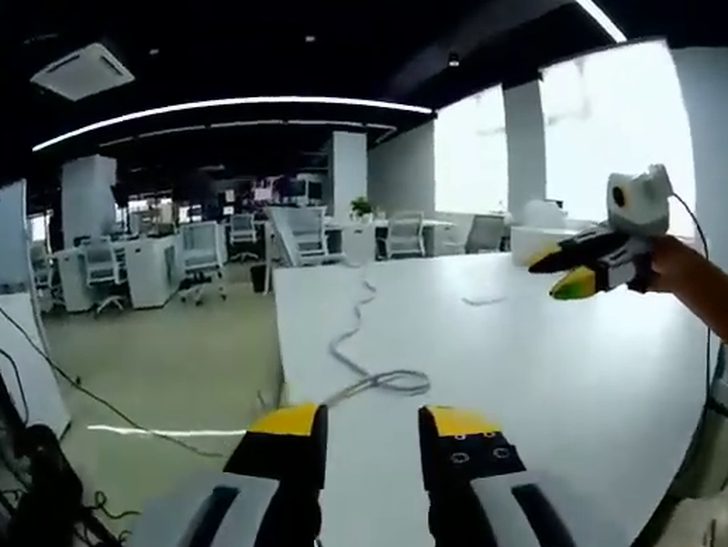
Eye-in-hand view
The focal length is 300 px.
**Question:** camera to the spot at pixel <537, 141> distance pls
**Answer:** approx. 8.8 feet

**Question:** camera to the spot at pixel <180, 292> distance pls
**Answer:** approx. 10.6 feet

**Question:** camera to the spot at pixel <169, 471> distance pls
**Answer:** approx. 2.7 feet

